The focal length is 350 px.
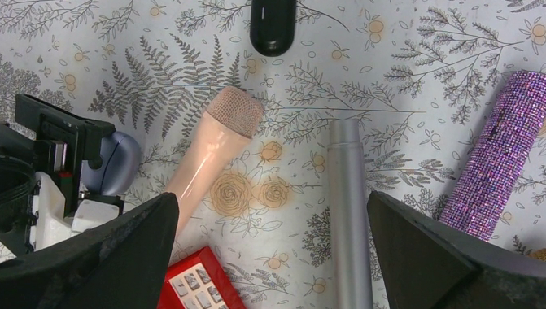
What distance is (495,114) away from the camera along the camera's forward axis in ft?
0.944

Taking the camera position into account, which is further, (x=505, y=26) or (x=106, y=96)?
(x=106, y=96)

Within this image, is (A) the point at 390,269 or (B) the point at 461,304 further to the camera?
(A) the point at 390,269

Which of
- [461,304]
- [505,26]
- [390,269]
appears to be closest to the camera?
[461,304]

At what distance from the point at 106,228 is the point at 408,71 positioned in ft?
0.948

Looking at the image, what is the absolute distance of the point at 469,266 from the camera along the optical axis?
0.241 feet

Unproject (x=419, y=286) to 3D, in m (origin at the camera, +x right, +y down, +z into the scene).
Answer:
(0.041, 0.037, 0.098)

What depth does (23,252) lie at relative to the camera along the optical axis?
223 mm

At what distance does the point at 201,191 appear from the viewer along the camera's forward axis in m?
0.306

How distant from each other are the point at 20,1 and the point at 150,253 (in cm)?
36.3

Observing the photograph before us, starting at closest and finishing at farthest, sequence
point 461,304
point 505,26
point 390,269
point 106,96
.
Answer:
point 461,304 < point 390,269 < point 505,26 < point 106,96

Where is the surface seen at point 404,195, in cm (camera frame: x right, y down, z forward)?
(12.0, 3.8, 32.0)

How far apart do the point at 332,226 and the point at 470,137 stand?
0.484 feet

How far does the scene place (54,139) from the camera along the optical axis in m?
0.227

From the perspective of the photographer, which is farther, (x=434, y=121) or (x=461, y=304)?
(x=434, y=121)

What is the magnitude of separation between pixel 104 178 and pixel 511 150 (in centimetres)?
34.7

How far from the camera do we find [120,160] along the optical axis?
0.326 metres

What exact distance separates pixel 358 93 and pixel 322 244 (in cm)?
14.3

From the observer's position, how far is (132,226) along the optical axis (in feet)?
0.342

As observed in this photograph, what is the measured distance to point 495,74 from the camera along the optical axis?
30.7 centimetres

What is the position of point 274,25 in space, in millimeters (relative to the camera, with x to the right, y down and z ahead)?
(1, -111, 302)

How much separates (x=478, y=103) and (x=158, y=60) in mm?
296

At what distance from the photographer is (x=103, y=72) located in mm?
343
